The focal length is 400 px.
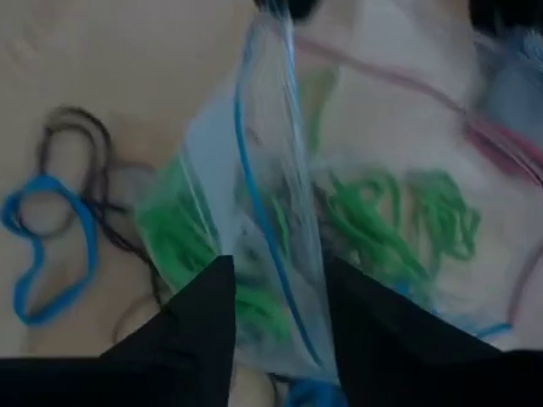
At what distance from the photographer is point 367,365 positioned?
0.076m

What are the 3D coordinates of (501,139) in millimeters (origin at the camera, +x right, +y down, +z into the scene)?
(171, -48, 310)

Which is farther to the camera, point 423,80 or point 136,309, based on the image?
point 423,80

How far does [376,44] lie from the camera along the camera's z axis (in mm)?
289

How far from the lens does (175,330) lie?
0.207ft

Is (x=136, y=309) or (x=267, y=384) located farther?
(x=267, y=384)

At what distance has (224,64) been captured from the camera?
233 millimetres

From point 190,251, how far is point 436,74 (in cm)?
24.5

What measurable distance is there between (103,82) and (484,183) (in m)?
0.281

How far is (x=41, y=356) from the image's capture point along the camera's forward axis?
0.582ft

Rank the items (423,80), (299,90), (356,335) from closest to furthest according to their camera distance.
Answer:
(356,335), (299,90), (423,80)

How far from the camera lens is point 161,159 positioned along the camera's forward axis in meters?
0.208

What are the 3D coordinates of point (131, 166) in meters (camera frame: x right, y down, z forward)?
(-0.073, -0.019, 0.201)

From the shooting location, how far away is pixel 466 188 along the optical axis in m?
0.309

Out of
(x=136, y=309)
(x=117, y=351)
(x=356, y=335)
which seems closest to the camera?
(x=117, y=351)

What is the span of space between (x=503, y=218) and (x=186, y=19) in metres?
0.274

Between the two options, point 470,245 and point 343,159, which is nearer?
point 343,159

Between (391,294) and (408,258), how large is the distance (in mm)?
206

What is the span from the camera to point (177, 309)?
7.1 centimetres

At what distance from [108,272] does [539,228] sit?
334 millimetres

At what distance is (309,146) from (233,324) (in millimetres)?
173

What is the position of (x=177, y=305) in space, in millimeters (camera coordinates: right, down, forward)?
(-18, 19, 72)

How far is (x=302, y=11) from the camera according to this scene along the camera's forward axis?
0.337 ft
